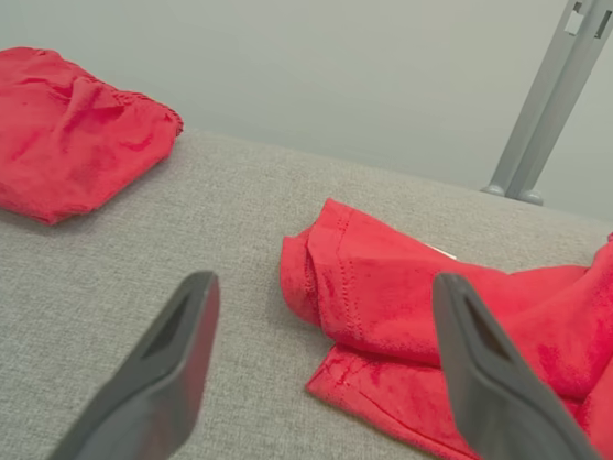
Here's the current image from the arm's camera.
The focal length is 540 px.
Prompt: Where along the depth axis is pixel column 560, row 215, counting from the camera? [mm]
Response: 444 millimetres

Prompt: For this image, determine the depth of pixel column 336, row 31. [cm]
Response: 65.3 centimetres

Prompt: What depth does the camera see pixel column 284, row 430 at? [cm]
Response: 20.8 centimetres

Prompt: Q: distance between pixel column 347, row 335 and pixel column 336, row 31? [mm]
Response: 507 millimetres

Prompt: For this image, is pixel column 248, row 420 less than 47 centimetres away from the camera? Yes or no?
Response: yes

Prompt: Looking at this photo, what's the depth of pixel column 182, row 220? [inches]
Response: 12.2 inches

